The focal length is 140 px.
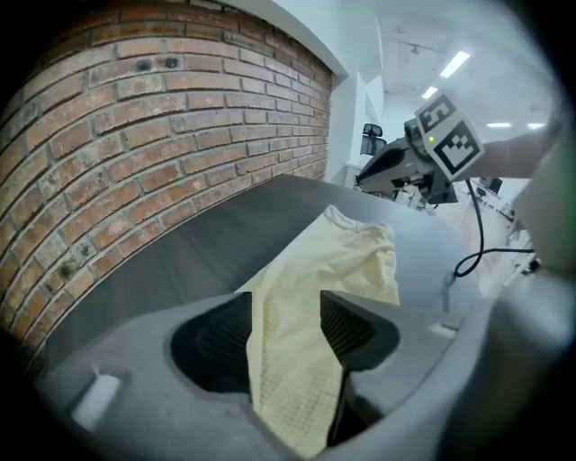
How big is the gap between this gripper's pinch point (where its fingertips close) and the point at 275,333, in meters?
0.101

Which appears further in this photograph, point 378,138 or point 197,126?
point 378,138

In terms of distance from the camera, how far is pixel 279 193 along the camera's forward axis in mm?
482

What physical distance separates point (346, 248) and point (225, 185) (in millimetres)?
423

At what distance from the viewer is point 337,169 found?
3.511ft

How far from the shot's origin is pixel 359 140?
1.054m

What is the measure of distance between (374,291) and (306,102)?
0.901 metres

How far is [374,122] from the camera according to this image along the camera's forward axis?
2440mm

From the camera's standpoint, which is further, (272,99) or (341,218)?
(272,99)

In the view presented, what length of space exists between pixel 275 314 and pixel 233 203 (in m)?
0.360

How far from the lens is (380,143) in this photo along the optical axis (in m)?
1.669

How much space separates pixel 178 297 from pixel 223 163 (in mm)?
398

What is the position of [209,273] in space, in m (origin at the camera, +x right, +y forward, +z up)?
(-0.145, 0.224, -0.088)

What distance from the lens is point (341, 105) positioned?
784 mm

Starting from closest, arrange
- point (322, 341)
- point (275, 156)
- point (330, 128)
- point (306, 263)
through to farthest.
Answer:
point (322, 341) → point (306, 263) → point (275, 156) → point (330, 128)

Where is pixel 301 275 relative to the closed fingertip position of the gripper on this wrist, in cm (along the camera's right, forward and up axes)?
(1.6, 11.1, -3.1)

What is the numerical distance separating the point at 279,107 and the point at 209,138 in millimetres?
358

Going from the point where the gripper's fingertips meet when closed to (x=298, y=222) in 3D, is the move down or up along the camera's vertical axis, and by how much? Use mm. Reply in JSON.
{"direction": "up", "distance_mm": 61}

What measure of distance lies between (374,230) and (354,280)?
0.149m

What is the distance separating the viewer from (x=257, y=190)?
1.662 feet

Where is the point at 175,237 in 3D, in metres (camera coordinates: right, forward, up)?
(-0.296, 0.301, -0.030)

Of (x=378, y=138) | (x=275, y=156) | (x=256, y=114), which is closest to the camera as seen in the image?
(x=256, y=114)

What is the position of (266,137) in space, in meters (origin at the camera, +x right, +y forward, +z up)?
(-0.085, 0.502, 0.367)

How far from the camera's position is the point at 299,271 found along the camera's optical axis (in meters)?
0.229

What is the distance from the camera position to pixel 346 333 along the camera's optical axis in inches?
2.29

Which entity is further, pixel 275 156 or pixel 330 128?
pixel 330 128

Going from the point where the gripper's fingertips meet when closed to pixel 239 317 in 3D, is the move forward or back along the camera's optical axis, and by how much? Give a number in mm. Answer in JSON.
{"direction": "back", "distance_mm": 27}
